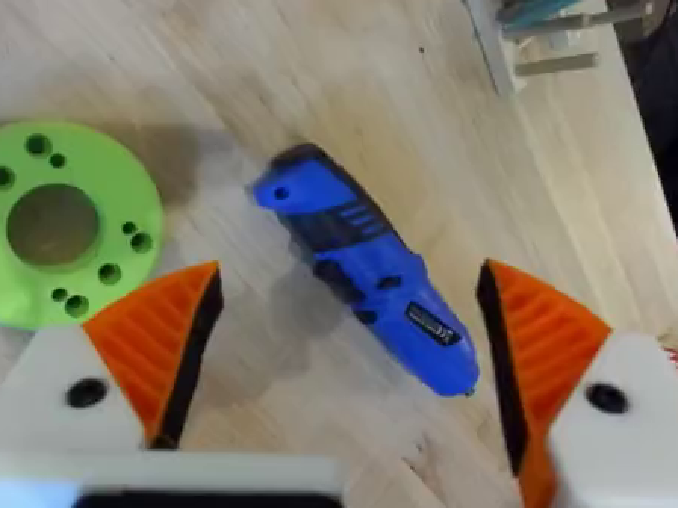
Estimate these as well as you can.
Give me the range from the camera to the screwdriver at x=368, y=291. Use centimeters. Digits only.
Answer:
31.0
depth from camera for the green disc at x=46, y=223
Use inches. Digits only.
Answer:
9.5
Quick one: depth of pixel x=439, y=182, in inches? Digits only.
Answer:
14.7
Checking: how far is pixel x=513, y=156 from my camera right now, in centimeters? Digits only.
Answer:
41.0
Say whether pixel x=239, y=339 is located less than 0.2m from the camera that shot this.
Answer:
No
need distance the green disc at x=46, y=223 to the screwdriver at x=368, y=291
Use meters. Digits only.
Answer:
0.164
